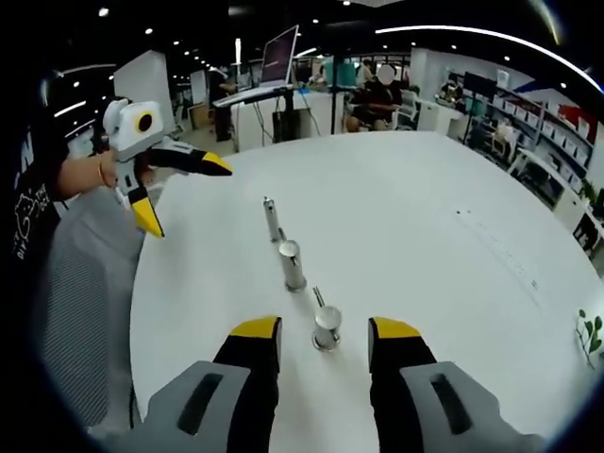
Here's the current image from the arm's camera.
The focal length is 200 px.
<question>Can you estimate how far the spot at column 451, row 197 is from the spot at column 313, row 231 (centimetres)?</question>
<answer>31.4 cm.</answer>
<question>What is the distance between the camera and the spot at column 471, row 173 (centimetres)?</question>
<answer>46.8 cm.</answer>
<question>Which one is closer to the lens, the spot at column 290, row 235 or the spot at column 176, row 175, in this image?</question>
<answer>The spot at column 290, row 235.</answer>
